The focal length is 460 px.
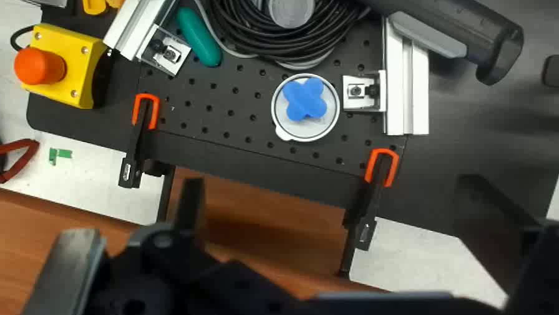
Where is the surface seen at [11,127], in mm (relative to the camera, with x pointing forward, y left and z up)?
(1462, 886, 100)

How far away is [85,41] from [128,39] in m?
0.046

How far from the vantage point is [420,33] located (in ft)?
1.359

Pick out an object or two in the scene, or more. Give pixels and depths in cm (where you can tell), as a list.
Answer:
- cable coil (281, 52)
- can (305, 132): 48.9 cm
- yellow button box (84, 65): 48.0 cm

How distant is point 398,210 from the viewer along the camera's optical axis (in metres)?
0.506

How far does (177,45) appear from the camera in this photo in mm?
504

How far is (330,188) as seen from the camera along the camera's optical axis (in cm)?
51.5

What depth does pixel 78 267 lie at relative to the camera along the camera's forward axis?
0.329 ft

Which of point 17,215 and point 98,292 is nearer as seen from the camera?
point 98,292

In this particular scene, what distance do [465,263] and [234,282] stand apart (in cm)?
132.3

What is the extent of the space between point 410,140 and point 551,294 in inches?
16.22

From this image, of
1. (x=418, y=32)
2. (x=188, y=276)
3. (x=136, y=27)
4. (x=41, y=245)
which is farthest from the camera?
(x=41, y=245)

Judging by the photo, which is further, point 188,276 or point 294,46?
point 294,46

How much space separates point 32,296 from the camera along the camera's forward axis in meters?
0.092

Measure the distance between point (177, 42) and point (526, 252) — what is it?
1.460 feet

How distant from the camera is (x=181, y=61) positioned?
1.659 feet

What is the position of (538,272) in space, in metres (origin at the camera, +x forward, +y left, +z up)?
(0.100, -0.054, -0.024)

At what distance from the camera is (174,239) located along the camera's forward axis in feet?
0.376
